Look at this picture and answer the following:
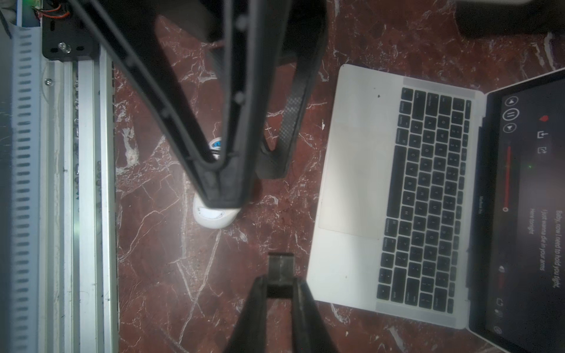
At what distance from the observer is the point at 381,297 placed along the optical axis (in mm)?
258

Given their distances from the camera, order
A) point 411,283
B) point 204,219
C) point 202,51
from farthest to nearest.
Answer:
point 202,51 > point 411,283 > point 204,219

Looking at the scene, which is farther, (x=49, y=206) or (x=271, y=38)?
(x=49, y=206)

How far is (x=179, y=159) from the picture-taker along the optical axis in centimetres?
6.4

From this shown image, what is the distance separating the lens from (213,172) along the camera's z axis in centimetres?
6.3

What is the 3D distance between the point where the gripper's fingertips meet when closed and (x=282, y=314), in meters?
0.209

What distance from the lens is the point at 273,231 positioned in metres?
0.273

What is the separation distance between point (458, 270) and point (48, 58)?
0.626 meters

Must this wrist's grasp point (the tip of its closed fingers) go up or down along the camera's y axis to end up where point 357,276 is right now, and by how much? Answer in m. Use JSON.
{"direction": "down", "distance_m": 0.075}

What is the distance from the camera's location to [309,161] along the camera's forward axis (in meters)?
0.283

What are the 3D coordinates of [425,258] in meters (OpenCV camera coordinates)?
(0.197, 0.105, 0.264)

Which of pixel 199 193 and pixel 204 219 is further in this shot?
pixel 204 219

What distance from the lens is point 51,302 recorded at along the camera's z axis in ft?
0.842

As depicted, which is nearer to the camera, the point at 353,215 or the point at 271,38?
the point at 271,38

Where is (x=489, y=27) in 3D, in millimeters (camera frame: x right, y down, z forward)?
(300, -194, 280)

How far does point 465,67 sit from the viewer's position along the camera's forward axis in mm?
300

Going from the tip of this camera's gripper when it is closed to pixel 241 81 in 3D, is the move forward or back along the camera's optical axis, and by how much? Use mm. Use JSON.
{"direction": "back", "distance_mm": 43}

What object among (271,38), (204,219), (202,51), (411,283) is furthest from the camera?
(202,51)

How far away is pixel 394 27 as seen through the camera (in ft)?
1.000

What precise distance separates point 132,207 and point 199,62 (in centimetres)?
21.6

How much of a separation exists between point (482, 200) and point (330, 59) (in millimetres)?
279

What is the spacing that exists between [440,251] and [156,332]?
1.277 feet

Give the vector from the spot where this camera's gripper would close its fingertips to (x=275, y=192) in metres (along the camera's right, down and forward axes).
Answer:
(-0.004, -0.026, 0.183)

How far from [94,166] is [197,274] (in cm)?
20.1

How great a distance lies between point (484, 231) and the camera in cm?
26.0

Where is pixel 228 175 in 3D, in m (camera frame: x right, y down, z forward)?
(-0.016, 0.001, 0.062)

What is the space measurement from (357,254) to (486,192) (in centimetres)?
18.8
